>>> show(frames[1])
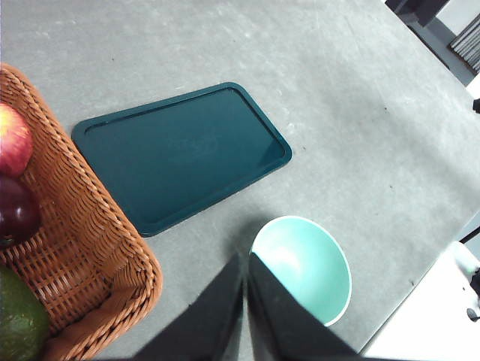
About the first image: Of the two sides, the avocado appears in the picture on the left.
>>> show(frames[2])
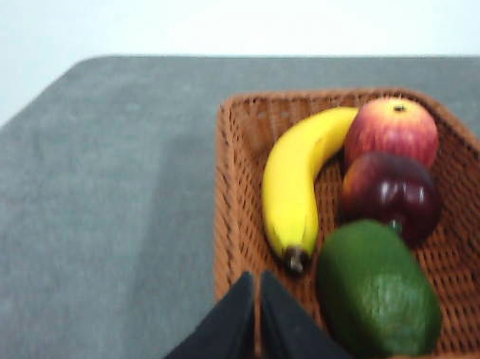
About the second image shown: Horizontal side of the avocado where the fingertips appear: left
